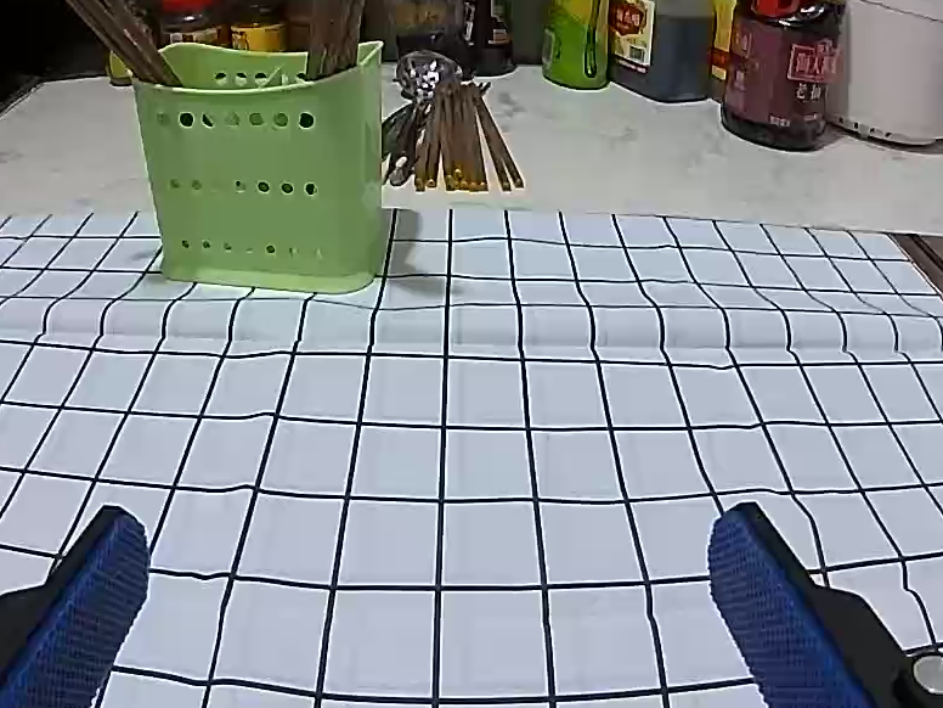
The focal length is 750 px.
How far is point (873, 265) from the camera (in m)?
0.48
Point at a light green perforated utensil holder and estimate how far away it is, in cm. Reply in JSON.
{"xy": [270, 173], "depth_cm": 40.7}
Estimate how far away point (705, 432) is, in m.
0.34
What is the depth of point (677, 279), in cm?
45.9
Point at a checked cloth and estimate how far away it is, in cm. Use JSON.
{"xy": [416, 453], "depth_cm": 33.2}
